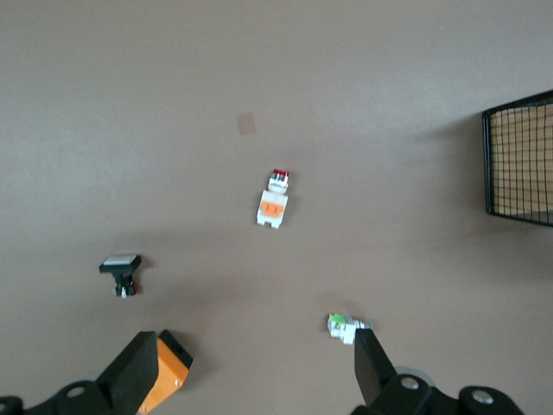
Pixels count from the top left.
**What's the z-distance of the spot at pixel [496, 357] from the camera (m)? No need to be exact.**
0.54

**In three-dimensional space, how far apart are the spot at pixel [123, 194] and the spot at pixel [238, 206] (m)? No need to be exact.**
0.18

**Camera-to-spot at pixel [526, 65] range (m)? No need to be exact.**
0.48

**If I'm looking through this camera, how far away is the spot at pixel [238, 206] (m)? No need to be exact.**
0.51

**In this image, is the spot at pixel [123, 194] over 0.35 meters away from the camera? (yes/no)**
yes

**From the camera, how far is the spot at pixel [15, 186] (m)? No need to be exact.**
0.50

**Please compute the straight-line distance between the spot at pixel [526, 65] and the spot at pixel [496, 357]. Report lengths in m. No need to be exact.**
0.46

